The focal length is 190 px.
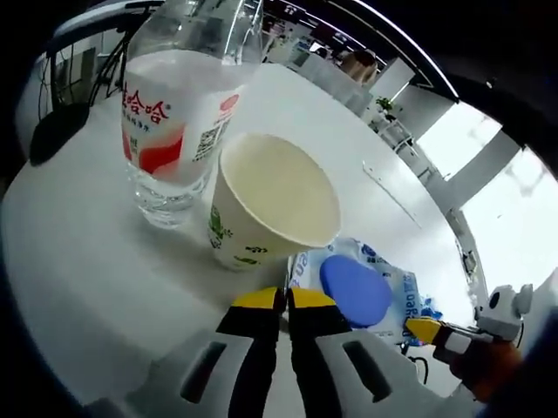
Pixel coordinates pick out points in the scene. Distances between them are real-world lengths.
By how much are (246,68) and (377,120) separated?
3.627 meters

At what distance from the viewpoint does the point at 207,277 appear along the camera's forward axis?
4.69 inches

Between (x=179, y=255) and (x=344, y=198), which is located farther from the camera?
(x=344, y=198)

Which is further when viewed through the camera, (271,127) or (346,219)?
(271,127)

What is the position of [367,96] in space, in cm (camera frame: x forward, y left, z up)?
(82.6, -47.0, 63.0)

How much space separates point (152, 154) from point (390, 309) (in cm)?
26.3

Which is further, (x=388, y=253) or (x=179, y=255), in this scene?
(x=388, y=253)

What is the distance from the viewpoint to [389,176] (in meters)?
0.497

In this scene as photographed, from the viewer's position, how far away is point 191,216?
13.7cm

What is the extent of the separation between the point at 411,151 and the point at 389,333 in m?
3.591

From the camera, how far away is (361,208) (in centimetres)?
28.6

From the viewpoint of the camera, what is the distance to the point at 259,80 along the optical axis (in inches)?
15.86

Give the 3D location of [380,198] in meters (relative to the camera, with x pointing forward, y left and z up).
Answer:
(0.358, -0.207, 0.018)

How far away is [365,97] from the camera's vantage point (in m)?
0.831

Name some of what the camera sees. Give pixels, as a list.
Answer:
- water bottle (178,104)
- clear packet (371,291)

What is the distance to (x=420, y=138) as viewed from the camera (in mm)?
3235

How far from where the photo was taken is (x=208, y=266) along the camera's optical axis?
0.124m

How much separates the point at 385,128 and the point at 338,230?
11.355ft
